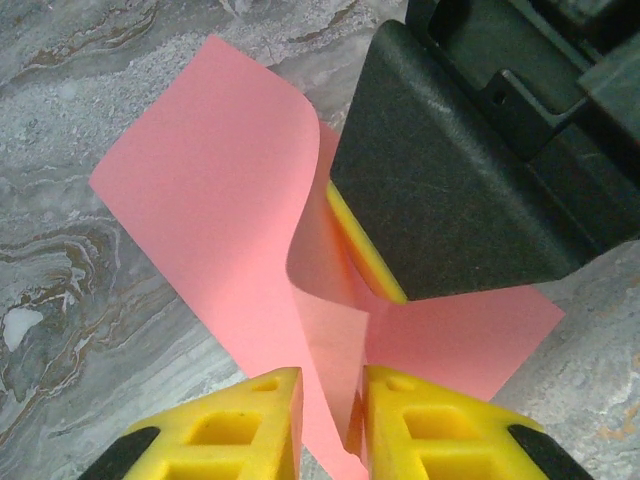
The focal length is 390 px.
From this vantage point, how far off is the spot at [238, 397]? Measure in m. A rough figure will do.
0.07 m
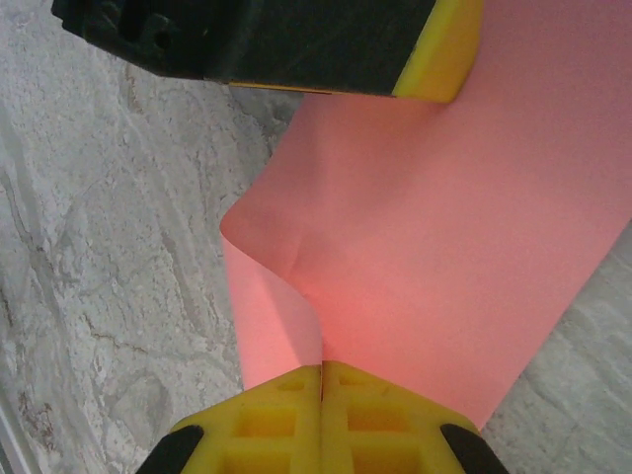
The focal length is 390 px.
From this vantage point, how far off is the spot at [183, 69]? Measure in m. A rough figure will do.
0.07 m
